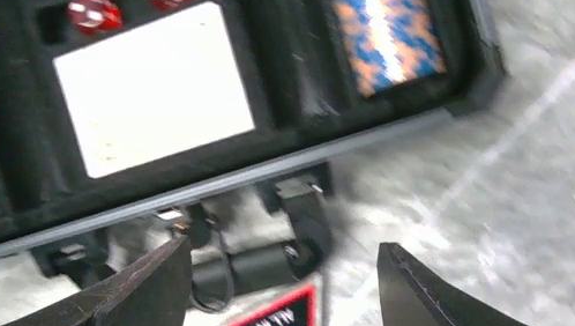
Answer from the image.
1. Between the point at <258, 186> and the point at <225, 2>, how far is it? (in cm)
Roughly 9.4 cm
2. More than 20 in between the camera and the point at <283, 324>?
No
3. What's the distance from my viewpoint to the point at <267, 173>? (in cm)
Roughly 22.3 cm
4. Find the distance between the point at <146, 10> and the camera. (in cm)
Roughly 27.4 cm
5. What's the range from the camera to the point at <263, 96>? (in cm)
Roughly 25.0 cm
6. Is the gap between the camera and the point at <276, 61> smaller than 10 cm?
No
